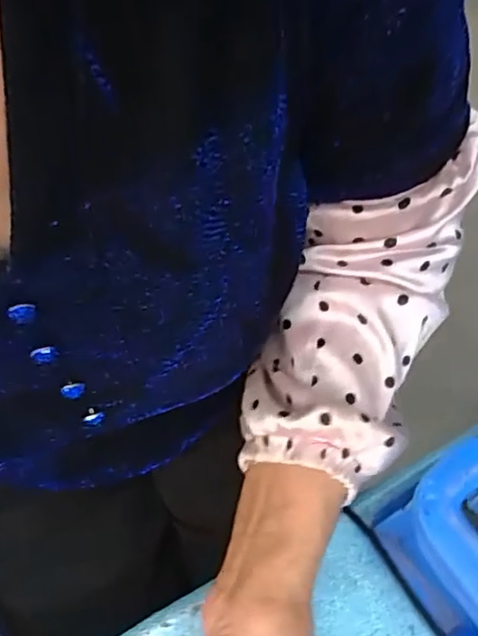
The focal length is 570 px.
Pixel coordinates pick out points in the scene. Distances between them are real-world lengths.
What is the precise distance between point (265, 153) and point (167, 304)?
66mm

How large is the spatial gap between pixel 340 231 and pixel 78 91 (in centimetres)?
17.8

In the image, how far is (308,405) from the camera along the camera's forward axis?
0.290 meters

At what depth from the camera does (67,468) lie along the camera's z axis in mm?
378

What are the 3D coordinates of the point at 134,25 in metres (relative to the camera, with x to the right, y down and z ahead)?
(-0.029, -0.076, 0.187)

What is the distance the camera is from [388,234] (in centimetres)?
32.5

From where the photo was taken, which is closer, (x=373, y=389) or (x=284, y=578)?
(x=284, y=578)

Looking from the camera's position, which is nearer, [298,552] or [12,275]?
[12,275]

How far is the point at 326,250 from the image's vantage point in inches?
13.33

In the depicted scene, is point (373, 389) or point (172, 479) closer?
point (373, 389)

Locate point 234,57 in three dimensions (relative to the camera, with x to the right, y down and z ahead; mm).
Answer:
(-2, -77, 210)

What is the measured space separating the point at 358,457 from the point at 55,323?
0.163 metres

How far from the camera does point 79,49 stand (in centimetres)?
18.1

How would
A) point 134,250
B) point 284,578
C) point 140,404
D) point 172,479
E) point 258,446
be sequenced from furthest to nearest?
point 172,479
point 258,446
point 140,404
point 284,578
point 134,250

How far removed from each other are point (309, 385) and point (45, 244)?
161 mm

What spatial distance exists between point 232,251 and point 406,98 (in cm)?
9.9

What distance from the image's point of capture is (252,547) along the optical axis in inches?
10.49

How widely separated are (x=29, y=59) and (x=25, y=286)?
0.233 ft

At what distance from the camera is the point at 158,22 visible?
190 millimetres

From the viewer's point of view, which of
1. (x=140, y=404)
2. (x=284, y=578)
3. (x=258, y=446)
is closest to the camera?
(x=284, y=578)

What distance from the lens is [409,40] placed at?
0.253 metres

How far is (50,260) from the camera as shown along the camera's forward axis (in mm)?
213

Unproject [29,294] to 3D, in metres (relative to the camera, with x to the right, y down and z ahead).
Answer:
(-0.076, -0.006, 0.216)
